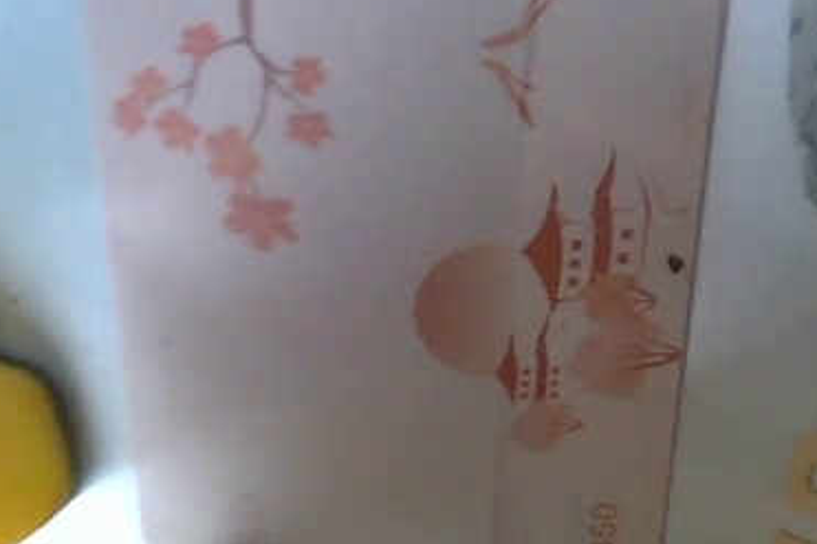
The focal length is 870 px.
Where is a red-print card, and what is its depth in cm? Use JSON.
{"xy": [404, 199], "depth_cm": 7.7}
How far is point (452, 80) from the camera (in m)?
0.07
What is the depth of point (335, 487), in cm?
8.9
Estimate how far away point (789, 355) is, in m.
0.07
